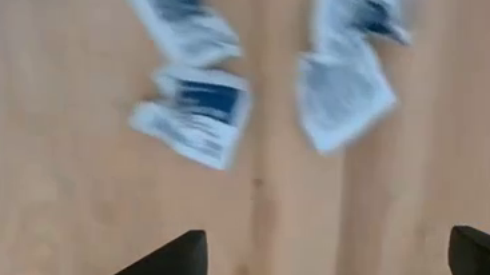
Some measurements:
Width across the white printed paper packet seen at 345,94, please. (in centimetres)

4.4

